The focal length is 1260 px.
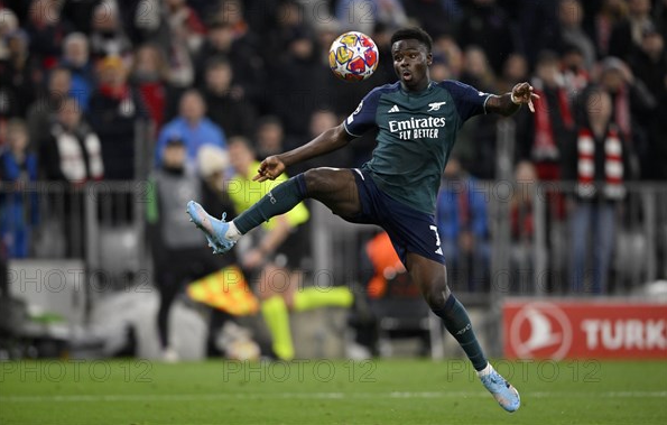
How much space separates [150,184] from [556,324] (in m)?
5.46

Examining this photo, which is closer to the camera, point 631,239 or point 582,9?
point 631,239

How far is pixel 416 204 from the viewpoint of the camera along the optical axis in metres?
9.88

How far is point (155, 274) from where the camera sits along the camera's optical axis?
629 inches

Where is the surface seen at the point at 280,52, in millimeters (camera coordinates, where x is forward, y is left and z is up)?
(18514, 774, 2353)

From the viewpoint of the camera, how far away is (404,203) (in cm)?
984

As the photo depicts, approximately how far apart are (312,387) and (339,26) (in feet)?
24.5

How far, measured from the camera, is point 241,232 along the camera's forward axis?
9484 mm

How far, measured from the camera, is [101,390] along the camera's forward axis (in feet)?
40.7

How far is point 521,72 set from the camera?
706 inches

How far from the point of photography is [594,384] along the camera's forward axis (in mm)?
12900

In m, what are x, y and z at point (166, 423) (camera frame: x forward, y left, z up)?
(9.98, 1.32, -1.67)

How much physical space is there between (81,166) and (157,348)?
2.59 metres

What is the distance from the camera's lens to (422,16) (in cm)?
1975

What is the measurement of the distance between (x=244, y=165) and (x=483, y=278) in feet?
11.4

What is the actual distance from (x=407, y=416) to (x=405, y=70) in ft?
9.30

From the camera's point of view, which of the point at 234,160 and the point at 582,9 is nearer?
the point at 234,160

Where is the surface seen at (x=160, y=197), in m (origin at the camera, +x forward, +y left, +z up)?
(16.06, 2.20, 0.19)

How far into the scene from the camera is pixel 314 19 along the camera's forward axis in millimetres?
19655

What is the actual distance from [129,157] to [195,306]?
2347 mm

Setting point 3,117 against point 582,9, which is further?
point 582,9
